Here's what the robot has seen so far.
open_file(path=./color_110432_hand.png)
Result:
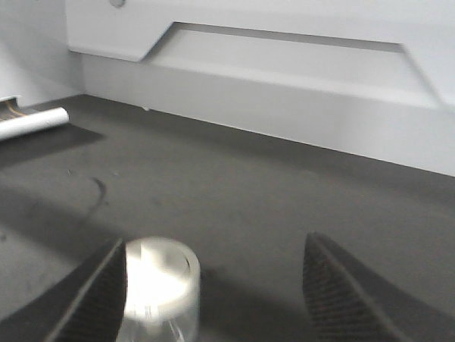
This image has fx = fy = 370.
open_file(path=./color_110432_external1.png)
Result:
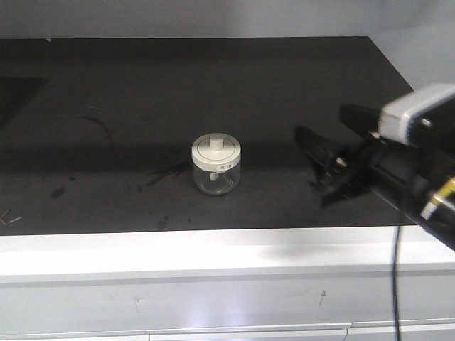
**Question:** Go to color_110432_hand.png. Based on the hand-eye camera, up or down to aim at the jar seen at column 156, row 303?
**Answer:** Needs to go down.

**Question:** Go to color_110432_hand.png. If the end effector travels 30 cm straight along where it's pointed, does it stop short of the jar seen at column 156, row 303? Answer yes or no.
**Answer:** no

